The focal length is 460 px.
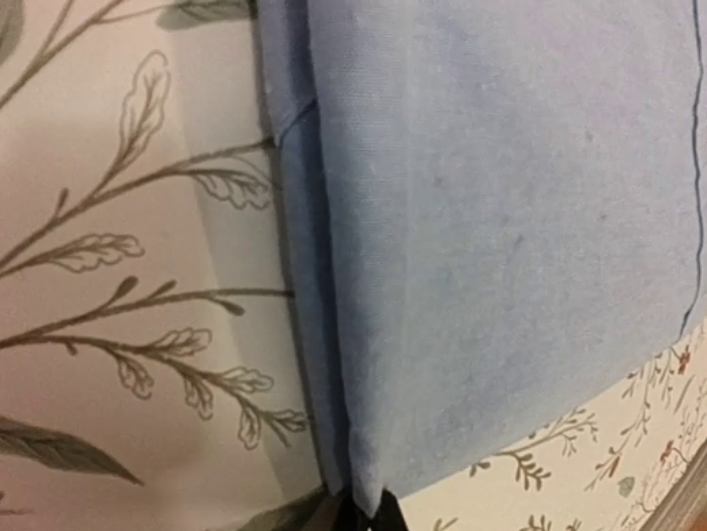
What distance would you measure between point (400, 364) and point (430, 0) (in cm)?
7.2

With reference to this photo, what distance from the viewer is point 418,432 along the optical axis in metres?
0.098

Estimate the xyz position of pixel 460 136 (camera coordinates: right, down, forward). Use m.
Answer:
(0.021, -0.026, 0.089)

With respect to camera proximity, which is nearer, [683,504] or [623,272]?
[623,272]

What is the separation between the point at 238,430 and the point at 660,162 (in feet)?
0.539

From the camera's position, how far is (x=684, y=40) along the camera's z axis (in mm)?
152

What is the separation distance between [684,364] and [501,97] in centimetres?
20.2

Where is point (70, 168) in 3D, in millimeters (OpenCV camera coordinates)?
(-41, -14, 58)

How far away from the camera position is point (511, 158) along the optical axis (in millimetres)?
98

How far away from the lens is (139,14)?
5.9 cm

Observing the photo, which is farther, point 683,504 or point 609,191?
point 683,504

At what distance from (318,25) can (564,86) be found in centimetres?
7.1

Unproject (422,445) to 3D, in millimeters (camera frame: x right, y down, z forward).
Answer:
(16, 41, 99)

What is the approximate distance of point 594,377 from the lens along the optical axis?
0.139m

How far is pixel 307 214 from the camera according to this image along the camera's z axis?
0.253 ft

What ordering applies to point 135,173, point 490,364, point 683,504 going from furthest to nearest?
point 683,504 > point 490,364 > point 135,173

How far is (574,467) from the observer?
0.483 ft

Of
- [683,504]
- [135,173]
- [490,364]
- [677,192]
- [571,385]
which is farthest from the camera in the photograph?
[683,504]

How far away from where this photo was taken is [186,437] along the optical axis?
0.237 ft

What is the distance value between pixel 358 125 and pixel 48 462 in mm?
76

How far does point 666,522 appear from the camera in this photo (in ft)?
0.874

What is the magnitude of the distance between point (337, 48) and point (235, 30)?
0.67 inches

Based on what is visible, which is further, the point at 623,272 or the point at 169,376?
the point at 623,272
